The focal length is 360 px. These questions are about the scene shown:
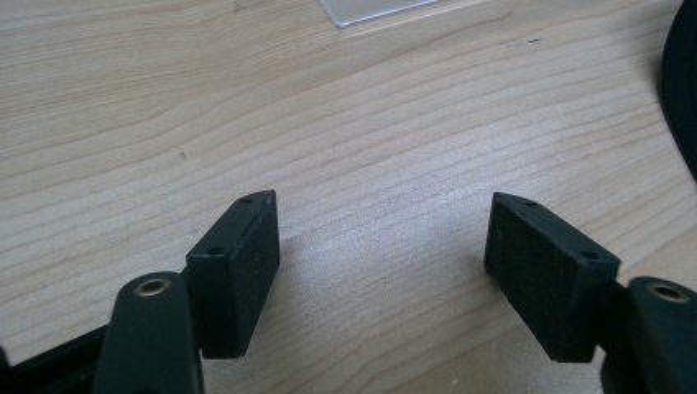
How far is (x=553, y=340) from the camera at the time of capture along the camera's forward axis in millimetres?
69

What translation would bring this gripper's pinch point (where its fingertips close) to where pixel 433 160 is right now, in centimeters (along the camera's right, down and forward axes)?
(2.0, -1.9, 1.4)

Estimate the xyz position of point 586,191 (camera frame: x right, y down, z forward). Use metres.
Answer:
(0.080, -0.003, 0.119)

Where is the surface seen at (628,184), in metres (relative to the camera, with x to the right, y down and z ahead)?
(0.096, -0.005, 0.121)

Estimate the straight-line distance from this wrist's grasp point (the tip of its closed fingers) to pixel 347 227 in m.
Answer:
0.011

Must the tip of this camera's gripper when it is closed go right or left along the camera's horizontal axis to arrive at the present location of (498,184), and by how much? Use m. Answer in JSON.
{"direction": "right", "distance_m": 0.041}

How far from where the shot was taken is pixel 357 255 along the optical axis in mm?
108

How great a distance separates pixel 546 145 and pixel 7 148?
196 millimetres

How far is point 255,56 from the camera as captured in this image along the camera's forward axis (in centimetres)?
15.2

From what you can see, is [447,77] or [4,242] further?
[447,77]

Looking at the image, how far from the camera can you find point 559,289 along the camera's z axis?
6.7 cm

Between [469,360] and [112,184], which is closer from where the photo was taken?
[469,360]

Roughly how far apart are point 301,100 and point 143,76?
68 millimetres

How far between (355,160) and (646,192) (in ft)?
0.326

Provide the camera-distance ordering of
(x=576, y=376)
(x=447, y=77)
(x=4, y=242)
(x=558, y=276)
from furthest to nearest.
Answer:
(x=447, y=77) > (x=4, y=242) > (x=576, y=376) > (x=558, y=276)

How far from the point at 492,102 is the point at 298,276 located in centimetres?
10.0

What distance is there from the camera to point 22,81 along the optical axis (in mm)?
144

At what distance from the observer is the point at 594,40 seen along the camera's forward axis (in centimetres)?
15.9

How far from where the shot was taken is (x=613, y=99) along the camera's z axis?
0.462 ft

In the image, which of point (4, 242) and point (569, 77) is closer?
point (4, 242)

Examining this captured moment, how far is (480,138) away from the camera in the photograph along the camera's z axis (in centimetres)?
13.1

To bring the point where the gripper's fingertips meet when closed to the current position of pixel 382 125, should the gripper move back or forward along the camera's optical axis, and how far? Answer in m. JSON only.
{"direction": "forward", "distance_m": 0.021}

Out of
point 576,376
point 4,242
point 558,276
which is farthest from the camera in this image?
point 4,242

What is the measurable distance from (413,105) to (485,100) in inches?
1.14

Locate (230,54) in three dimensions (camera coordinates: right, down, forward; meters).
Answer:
(-0.051, -0.062, 0.153)

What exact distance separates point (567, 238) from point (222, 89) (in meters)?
0.130

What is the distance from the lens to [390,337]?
97 mm
